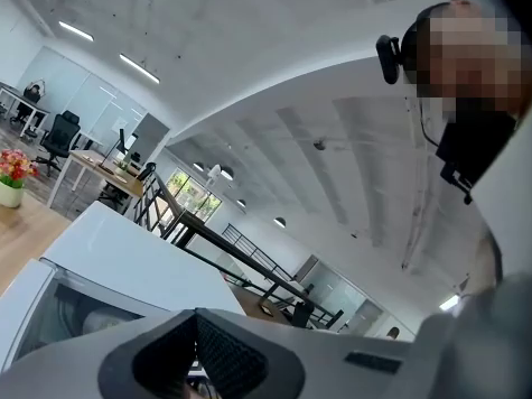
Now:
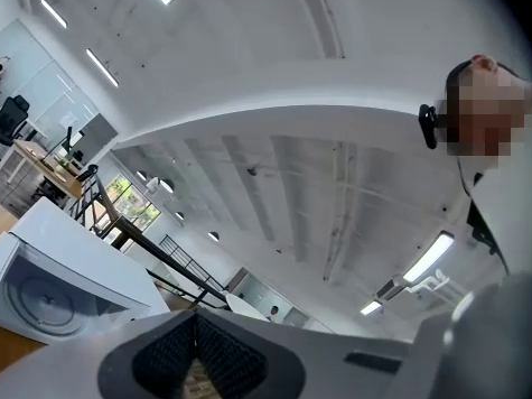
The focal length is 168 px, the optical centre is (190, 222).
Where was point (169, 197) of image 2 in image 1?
[229, 185]
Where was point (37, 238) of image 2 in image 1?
[86, 256]
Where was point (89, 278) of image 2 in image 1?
[158, 303]
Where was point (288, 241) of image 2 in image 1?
[363, 223]
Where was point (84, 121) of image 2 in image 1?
[135, 124]
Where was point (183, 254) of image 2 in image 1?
[247, 243]
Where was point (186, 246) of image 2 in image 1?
[250, 234]
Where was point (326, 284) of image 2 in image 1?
[405, 272]
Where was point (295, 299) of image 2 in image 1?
[369, 290]
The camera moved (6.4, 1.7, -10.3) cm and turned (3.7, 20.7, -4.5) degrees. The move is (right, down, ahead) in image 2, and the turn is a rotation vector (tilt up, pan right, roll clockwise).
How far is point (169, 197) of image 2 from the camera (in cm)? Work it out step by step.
In image 1: (229, 185)
Lens distortion: small
With the camera's turn undone = (229, 185) rotated by (-3.7, -20.7, 4.5) degrees = (170, 198)
Disparity in x = 170 - 169 = 1 px, too small to triangulate
Estimated depth ≈ 635.9 cm
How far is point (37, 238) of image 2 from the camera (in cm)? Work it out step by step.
In image 1: (86, 256)
Lens distortion: too large to triangulate
Estimated depth ≈ 24.8 cm
